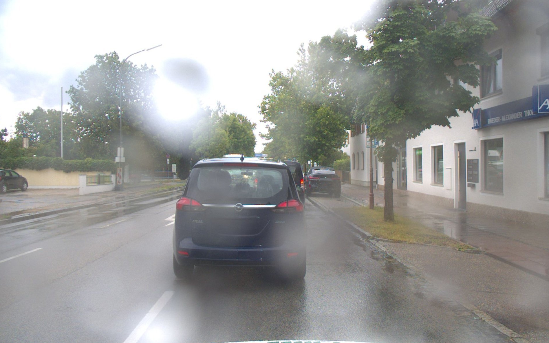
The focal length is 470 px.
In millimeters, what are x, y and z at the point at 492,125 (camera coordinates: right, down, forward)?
(6763, -1365, 14434)

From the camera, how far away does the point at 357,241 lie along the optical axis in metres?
10.3

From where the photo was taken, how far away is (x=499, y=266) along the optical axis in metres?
7.26

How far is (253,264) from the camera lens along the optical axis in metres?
5.63

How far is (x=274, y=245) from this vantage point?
5.72 metres

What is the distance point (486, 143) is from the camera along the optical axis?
1533 cm

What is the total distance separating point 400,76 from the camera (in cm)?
1217

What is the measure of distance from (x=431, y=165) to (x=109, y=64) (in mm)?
29930

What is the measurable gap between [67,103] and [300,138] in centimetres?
2054

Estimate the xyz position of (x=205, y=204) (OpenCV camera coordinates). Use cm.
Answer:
(-84, 39, 573)

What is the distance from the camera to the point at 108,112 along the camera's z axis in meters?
38.3

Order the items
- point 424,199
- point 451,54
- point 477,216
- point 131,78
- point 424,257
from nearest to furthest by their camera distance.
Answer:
point 424,257 → point 451,54 → point 477,216 → point 424,199 → point 131,78

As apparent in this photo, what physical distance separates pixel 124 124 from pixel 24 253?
31.6 meters

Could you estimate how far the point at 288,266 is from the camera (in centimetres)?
572

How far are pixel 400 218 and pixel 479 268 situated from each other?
6.40m

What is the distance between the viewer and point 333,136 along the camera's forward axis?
36.7 m

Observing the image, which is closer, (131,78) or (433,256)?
(433,256)

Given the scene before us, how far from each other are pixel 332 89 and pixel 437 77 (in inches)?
1177

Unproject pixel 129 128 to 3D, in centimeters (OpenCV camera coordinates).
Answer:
(-1198, -339, 3880)

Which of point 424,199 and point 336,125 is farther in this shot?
point 336,125

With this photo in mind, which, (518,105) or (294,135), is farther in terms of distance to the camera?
(294,135)

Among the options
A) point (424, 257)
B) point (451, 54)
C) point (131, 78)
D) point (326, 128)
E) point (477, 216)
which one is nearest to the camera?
point (424, 257)

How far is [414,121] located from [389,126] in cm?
72
